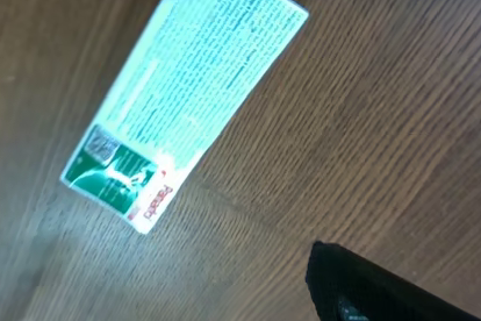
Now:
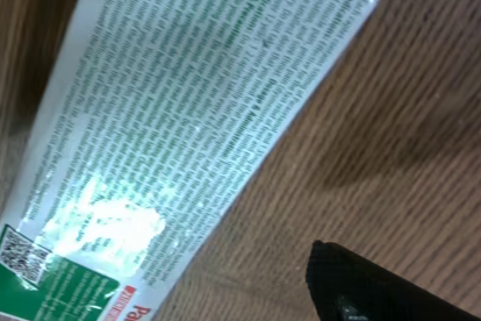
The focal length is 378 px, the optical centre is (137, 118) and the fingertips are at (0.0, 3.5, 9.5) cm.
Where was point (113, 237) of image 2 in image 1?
[158, 134]
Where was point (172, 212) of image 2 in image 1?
[194, 120]
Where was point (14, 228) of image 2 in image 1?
[101, 126]
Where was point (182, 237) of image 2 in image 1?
[198, 138]
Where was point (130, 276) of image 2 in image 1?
[165, 162]
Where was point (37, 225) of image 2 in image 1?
[116, 124]
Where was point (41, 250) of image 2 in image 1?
[115, 141]
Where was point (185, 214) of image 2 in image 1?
[201, 123]
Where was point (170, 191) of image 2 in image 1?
[194, 108]
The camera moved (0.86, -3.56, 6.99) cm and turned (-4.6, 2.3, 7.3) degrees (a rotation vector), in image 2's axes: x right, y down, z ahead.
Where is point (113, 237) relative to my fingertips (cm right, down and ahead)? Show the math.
Match in image 1: (158, 134)
Lens distortion: small
With the camera's turn undone = (158, 134) rotated by (4.6, -2.3, -7.3) degrees = (143, 102)
Parallax in y = 102 - 237 = -135 px
Pixels from centre = 102 - 118 = -16 px
Depth = (focal length × move down - pixels from centre × move ahead) / parallax = (378 × (-3.56) - (-16) × 6.99) / (-135) = (-1345.68 - (-111.84)) / (-135) = -1233.84 / (-135) = 9.1 cm
Right of the camera = (x - centre x) × depth / focal length = (113 - 137) × 9.1 / 378 = -0.6 cm
Down from the camera = (y - centre y) × depth / focal length = (237 - 118) × 9.1 / 378 = 2.9 cm
Offset = (right, down, depth) - fingertips = (-0.6, 2.9, 9.1) - (0.0, 3.5, 9.5) = (-0.6, -0.6, -0.4) cm
Is that point where the fingertips would close? yes
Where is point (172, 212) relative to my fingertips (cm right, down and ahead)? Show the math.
Match in image 1: (194, 120)
Lens distortion: small
With the camera's turn undone = (194, 120) rotated by (4.6, -2.3, -7.3) degrees = (177, 83)
Parallax in y = 83 - 212 = -129 px
Pixels from centre = 83 - 118 = -35 px
Depth = (focal length × move down - pixels from centre × move ahead) / parallax = (378 × (-3.56) - (-35) × 6.99) / (-129) = (-1345.68 - (-244.65)) / (-129) = -1101.03 / (-129) = 8.5 cm
Right of the camera = (x - centre x) × depth / focal length = (172 - 137) × 8.5 / 378 = 0.8 cm
Down from the camera = (y - centre y) × depth / focal length = (212 - 118) × 8.5 / 378 = 2.1 cm
Offset = (right, down, depth) - fingertips = (0.8, 2.1, 8.5) - (0.0, 3.5, 9.5) = (0.8, -1.4, -1.0) cm
Is that point where the fingertips would close? maybe
